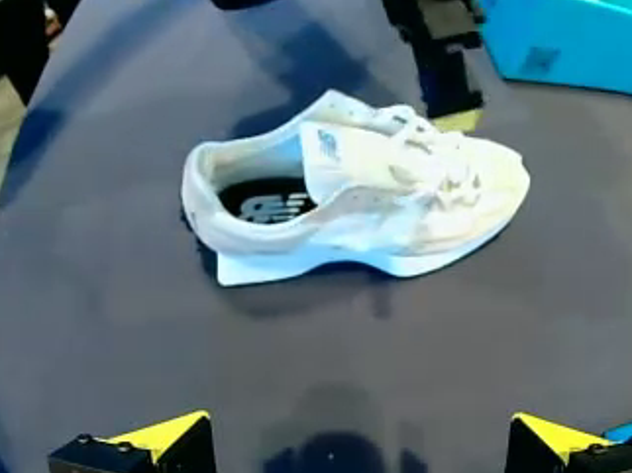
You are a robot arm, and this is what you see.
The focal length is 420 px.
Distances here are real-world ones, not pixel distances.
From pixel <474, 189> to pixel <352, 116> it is 10.9 cm.
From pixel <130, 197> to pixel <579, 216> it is 46.3 cm.
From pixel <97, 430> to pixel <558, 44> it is 61.8 cm.
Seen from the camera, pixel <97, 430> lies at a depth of 30.2 cm.
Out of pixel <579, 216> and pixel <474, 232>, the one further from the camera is pixel <579, 216>.
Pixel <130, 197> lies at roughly 39.7 cm from the camera.
